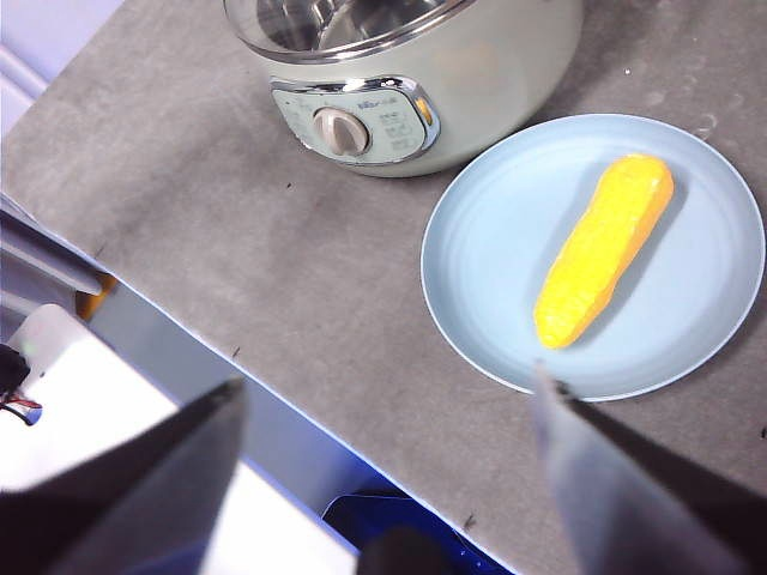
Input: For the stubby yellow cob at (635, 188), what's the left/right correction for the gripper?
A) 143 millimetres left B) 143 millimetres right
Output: B) 143 millimetres right
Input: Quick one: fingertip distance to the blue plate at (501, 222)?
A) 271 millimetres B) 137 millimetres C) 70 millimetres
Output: A) 271 millimetres
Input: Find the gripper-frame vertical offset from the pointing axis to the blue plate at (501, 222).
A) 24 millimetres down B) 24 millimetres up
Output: A) 24 millimetres down
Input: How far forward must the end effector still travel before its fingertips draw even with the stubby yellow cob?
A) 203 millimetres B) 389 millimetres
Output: A) 203 millimetres
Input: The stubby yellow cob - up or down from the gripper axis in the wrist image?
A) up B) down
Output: A) up
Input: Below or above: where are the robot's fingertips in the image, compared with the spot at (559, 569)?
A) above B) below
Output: A) above
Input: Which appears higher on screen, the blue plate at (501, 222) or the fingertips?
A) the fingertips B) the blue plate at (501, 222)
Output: B) the blue plate at (501, 222)
